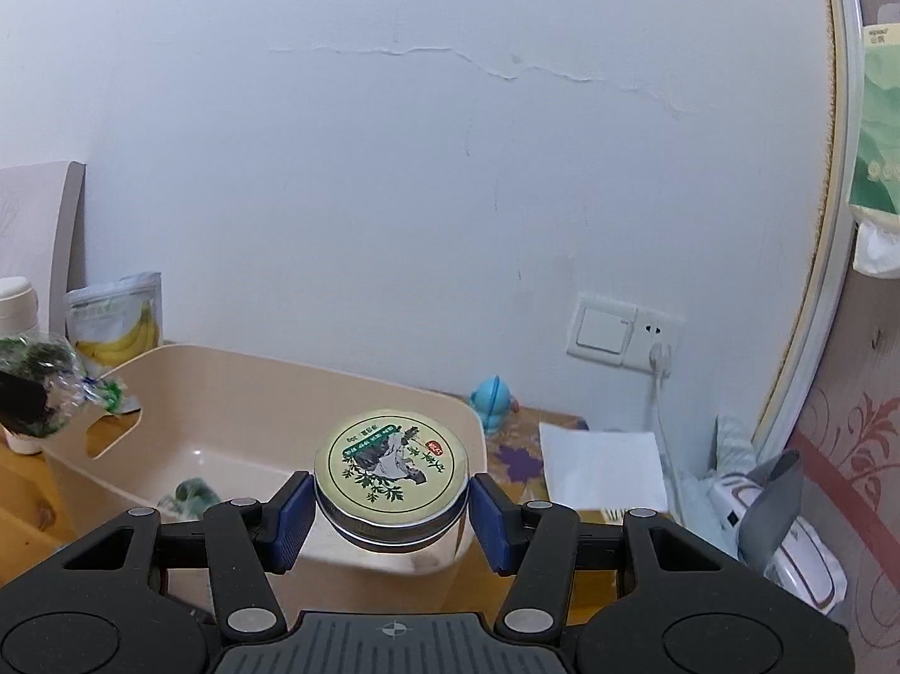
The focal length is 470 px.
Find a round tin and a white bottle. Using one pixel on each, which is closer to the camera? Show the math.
Round tin: pixel (392, 470), depth ≈ 13.8 cm
White bottle: pixel (8, 304), depth ≈ 32.1 cm
Compare the depths: 13.8 < 32.1
Closer to the camera: round tin
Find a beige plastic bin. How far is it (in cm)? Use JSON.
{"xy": [235, 420], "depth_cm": 42.9}
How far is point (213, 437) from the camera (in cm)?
44.0
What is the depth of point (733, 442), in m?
0.603
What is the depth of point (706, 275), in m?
0.549
